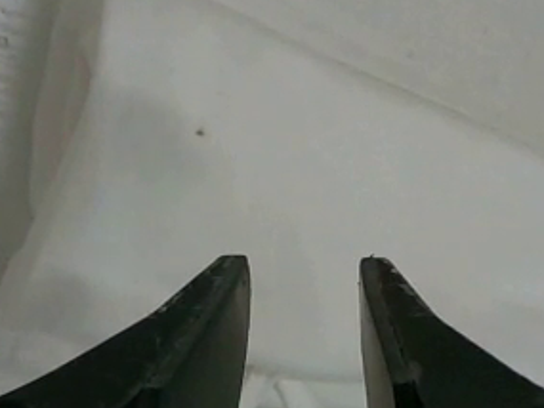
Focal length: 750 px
Depth estimate for the spot at pixel (264, 161), please. In centimetres, please. Tell me briefly.
=> Roughly 21.2 centimeters from the viewpoint.
Distance from camera: which is greater, the spot at pixel (138, 256) or the spot at pixel (361, 2)? Tell me briefly.
=> The spot at pixel (361, 2) is the farther one.
What's the spatial distance between the spot at pixel (361, 2) and the spot at pixel (60, 92), in centimetres? Tell me briefly.
=> That's roughly 11.1 centimeters.
Depth to the spot at pixel (415, 100), please. In centimetres, please. Tell me briefly.
=> Roughly 25.3 centimeters.
The spot at pixel (60, 92): more than 8 centimeters from the lens or not? Return a boolean.
=> true
ok so the spot at pixel (476, 271) and the spot at pixel (285, 145), which one is further away from the camera in this shot
Tell me briefly.
=> The farther one is the spot at pixel (476, 271).
